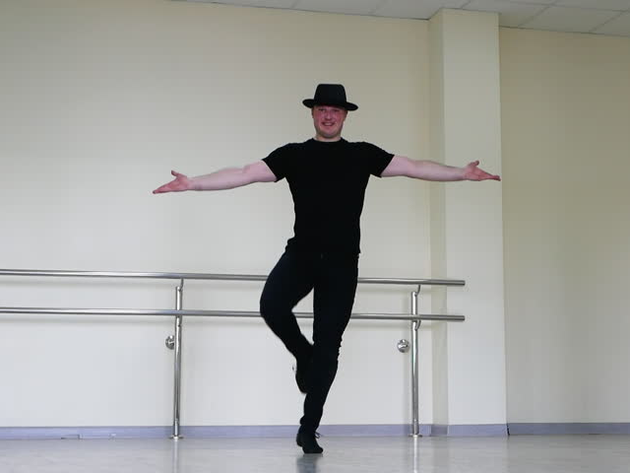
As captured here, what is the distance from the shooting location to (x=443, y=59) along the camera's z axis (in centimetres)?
671

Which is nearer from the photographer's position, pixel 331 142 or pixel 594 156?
pixel 331 142

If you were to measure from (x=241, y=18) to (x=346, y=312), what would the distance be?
10.3ft

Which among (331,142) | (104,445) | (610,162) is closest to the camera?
(331,142)

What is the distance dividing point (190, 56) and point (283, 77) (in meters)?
0.60

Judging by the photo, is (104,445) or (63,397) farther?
(63,397)

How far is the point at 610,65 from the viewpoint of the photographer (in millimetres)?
7313

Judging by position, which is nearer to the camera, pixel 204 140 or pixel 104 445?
pixel 104 445

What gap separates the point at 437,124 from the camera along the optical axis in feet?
22.2

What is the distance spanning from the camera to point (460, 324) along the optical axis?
6577 millimetres

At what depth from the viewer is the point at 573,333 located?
701 centimetres

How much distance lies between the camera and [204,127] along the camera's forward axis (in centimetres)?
653

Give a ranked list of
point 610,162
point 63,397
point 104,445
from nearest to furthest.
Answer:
point 104,445 → point 63,397 → point 610,162

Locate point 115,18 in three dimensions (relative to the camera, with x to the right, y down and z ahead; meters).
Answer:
(-1.24, -1.36, 6.49)

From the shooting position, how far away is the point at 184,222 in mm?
6424

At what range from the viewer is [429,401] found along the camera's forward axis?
665cm

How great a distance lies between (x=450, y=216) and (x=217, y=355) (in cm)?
170

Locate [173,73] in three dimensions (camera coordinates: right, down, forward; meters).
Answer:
(-0.88, -1.02, 6.54)

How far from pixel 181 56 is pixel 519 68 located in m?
2.30

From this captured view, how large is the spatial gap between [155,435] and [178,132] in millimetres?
1849

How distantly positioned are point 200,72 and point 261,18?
54cm

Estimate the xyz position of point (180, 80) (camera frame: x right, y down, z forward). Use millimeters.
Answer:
(-842, -978, 6541)

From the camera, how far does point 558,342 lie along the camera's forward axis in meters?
6.97
